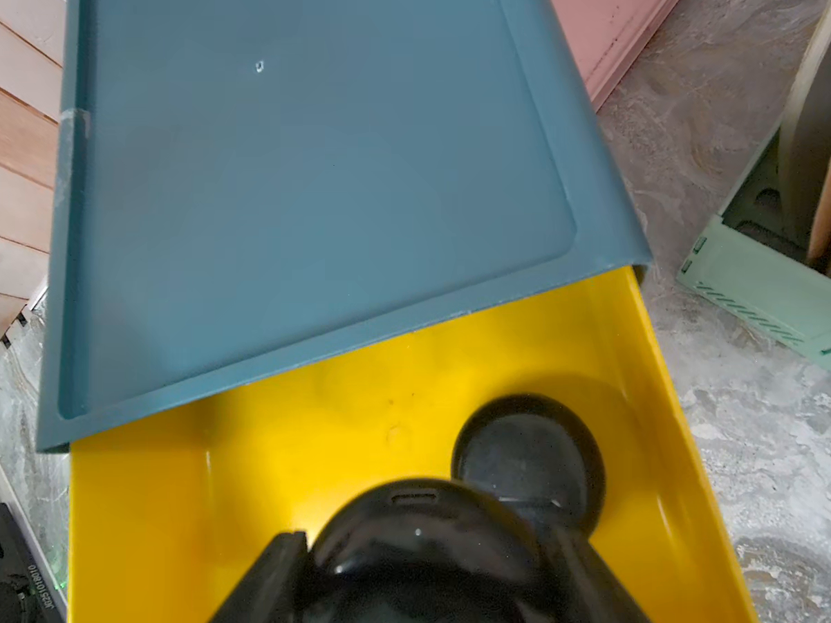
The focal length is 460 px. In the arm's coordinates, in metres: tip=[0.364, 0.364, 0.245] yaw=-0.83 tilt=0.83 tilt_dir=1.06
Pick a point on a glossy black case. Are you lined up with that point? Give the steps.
Glossy black case: pixel (418, 608)
Where the gripper would land, going straight down: (434, 556)
Offset right in the image ≈ 0.004 m
Offset up in the image ≈ -0.003 m
Image right, in the arm's axes = (cos(yaw), sin(yaw)) = (cos(-0.83), sin(-0.83)) = (0.675, -0.738)
Image up, in the arm's axes = (-sin(yaw), cos(yaw)) = (0.738, 0.675)
Move = offset right * image right + offset up * image up = 0.004 * (0.675, -0.738) + (-0.003) * (0.738, 0.675) = (0.000, -0.005) m
Target = tip + move = (0.364, 0.364) + (0.000, -0.005) = (0.364, 0.359) m
Distance to move = sqrt(0.000^2 + (-0.005)^2) = 0.005 m
Lined up (within 0.02 m)? 0.005 < 0.02, so yes
